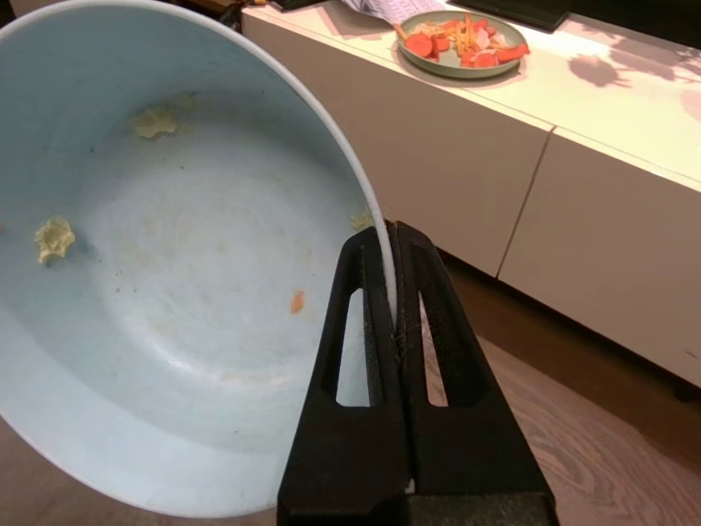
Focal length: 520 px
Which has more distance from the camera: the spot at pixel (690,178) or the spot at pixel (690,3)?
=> The spot at pixel (690,3).
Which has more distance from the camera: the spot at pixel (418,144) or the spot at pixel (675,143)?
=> The spot at pixel (418,144).
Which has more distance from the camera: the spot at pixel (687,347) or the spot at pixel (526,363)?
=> The spot at pixel (526,363).
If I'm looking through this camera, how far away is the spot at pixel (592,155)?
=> About 657 millimeters.
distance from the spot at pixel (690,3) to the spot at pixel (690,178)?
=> About 393 millimeters.
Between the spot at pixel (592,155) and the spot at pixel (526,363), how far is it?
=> About 407 millimeters.
